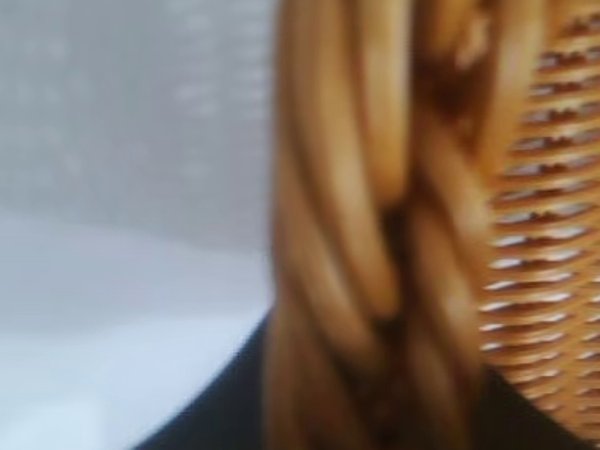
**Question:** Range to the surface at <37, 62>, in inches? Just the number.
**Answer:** 7.5

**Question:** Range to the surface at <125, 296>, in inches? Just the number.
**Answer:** 8.9

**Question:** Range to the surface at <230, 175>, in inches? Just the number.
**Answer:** 8.4

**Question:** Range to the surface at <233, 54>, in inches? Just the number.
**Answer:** 7.8

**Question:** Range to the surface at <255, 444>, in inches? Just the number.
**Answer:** 3.0

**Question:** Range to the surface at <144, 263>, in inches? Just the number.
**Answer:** 8.7

